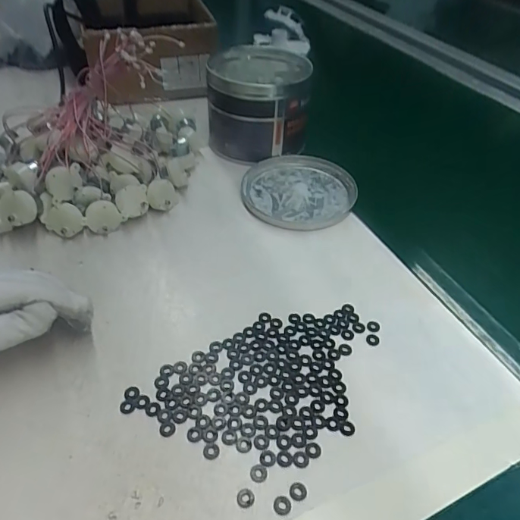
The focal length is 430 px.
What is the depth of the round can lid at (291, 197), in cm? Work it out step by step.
Edge pixels: (240, 193), (357, 193)
True size ≈ 13.7 cm
Size in pixels = 357 - 240 = 117 px
Depth = focal length · true size / size in pixels = 430 · 13.7 / 117 = 50.4 cm
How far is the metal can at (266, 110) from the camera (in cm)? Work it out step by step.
Edge pixels: (257, 45), (257, 162)
True size ≈ 15.3 cm
Size in pixels = 162 - 45 = 117 px
Depth = focal length · true size / size in pixels = 430 · 15.3 / 117 = 56.2 cm
